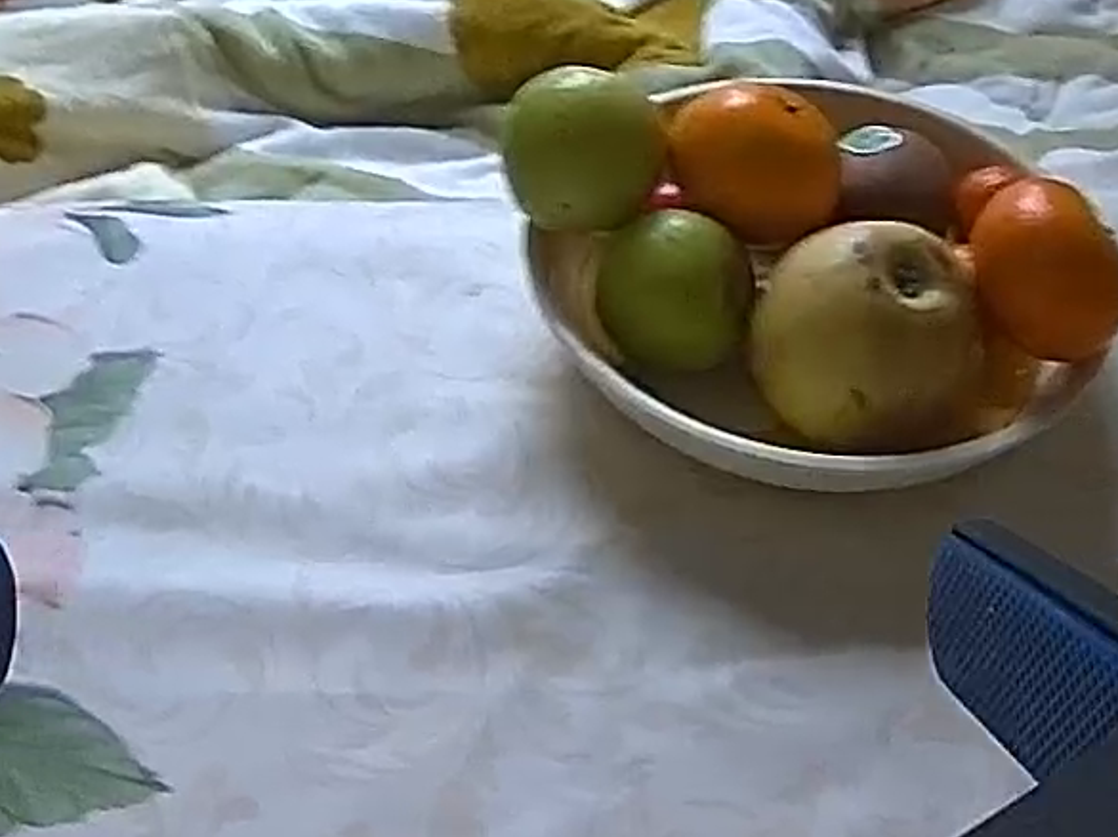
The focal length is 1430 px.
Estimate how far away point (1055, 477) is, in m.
0.407
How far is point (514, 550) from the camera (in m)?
0.395
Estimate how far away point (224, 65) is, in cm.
87.2
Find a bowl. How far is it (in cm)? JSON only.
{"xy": [716, 420], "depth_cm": 42.0}
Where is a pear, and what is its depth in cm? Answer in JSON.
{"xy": [865, 317], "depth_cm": 38.3}
